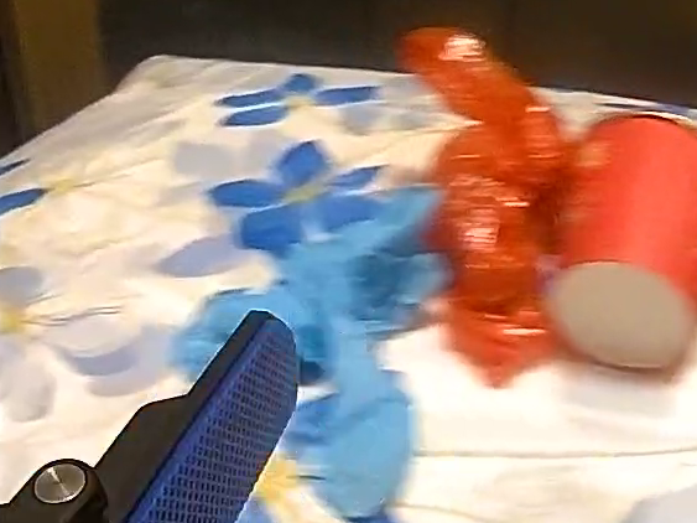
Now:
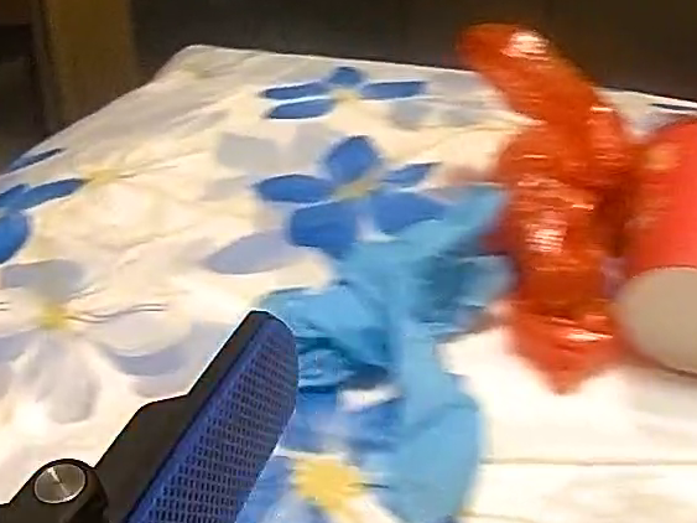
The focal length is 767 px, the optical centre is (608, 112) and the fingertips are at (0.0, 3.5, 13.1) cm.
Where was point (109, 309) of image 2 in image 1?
[65, 312]
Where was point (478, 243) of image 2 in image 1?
[414, 242]
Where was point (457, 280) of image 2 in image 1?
[393, 279]
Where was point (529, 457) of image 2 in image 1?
[461, 450]
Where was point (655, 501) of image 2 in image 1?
[583, 491]
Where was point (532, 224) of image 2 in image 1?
[465, 223]
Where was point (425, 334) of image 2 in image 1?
[360, 331]
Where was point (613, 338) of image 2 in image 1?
[546, 333]
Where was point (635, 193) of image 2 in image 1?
[567, 191]
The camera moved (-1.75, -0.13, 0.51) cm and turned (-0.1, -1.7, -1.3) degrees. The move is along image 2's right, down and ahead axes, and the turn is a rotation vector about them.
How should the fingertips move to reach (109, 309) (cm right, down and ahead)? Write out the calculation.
Match in image 1: (65, 312)
Lens distortion: too large to triangulate
Depth by eye ≈ 23.7 cm
Right of the camera ≈ -18.8 cm
Down from the camera ≈ 7.4 cm
From the fingertips = (right, down, depth) - fingertips = (-18.8, 7.4, 23.7) - (0.0, 3.5, 13.1) = (-18.8, 3.9, 10.6) cm
Between the fingers? no
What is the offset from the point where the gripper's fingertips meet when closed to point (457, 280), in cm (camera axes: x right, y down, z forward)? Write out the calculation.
Match in image 1: (393, 279)
Lens distortion: too large to triangulate
Depth by eye ≈ 25.8 cm
Right of the camera ≈ -5.2 cm
Down from the camera ≈ 5.8 cm
From the fingertips = (right, down, depth) - fingertips = (-5.2, 5.8, 25.8) - (0.0, 3.5, 13.1) = (-5.2, 2.3, 12.7) cm
Between the fingers? no
